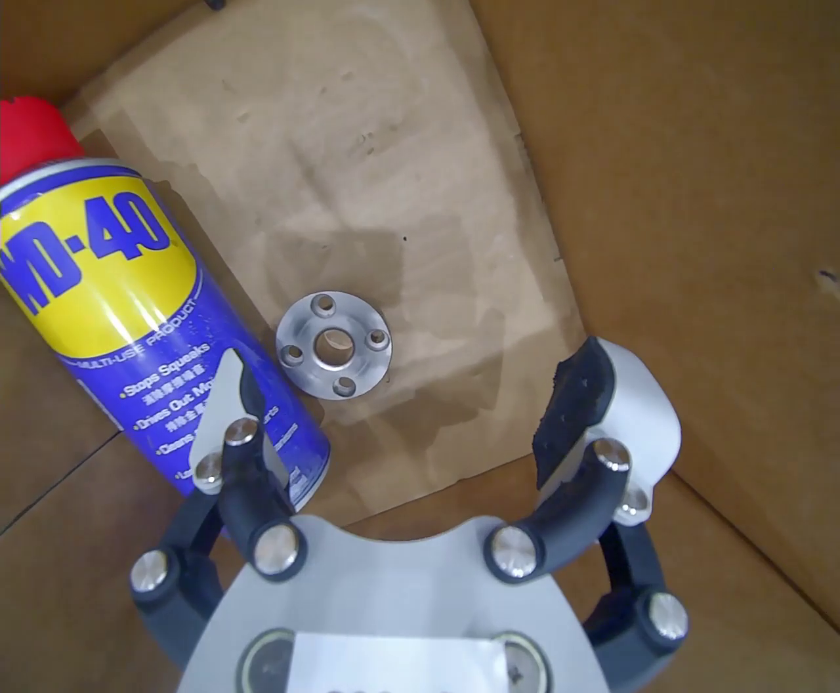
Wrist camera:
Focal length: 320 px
the metal flange_width: 5.5 cm
d(the spray can @ column 132, row 315, the metal flange @ column 333, row 354): 7.8 cm
depth order the metal flange vs the spray can - farther: the metal flange
